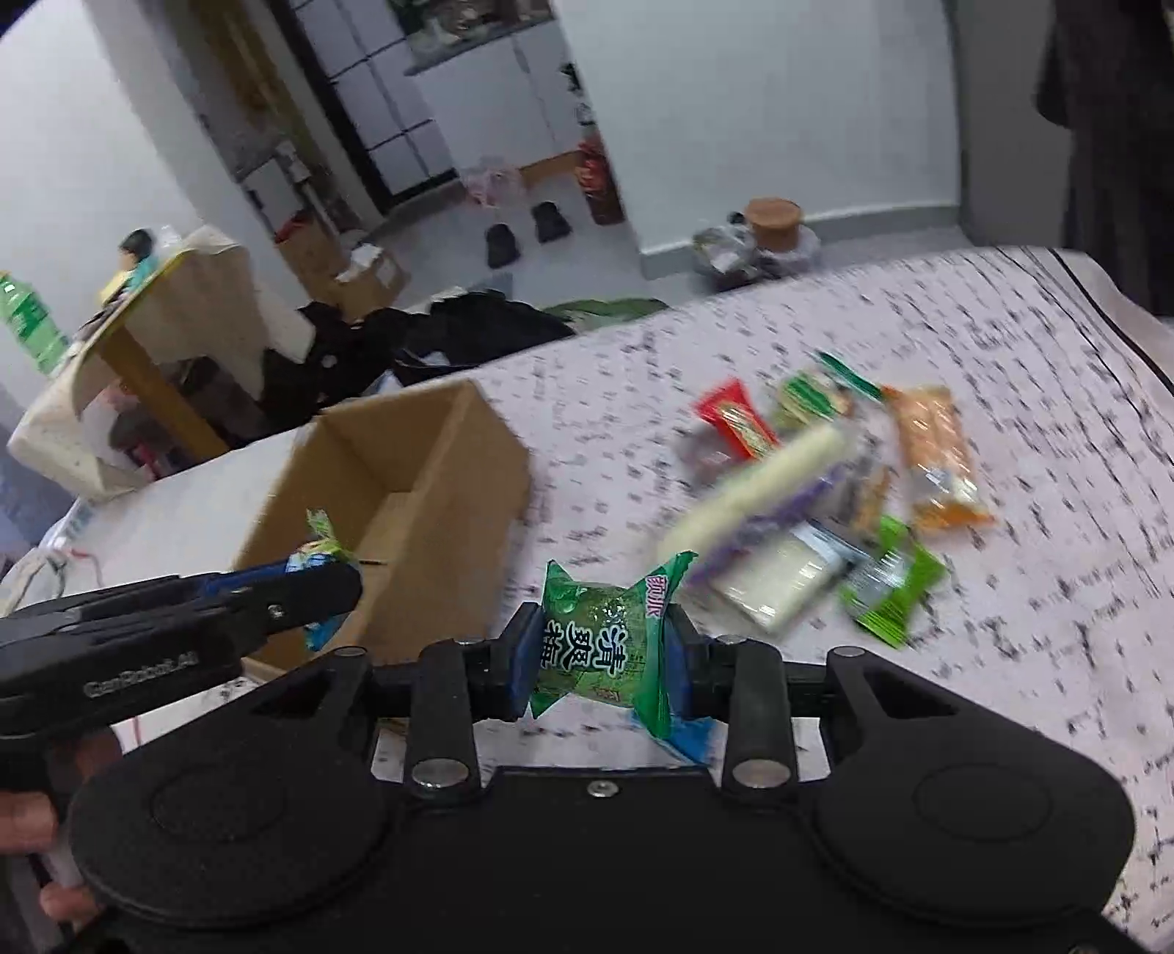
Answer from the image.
**Question:** Any idea how wide the long white roll is?
A) 9.5 cm
B) 2.5 cm
C) 18.5 cm
D) 4.9 cm
**Answer:** B

**Question:** What is the true 3D distance from the cardboard box @ [434, 531] to the long white roll @ [760, 488]?
A) 17.0 cm
B) 24.9 cm
**Answer:** A

